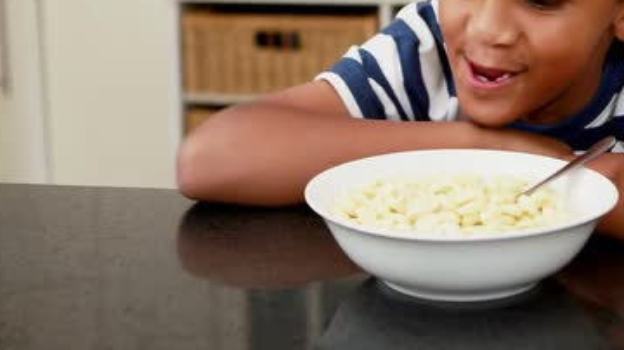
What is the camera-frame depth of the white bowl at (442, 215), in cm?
82.7
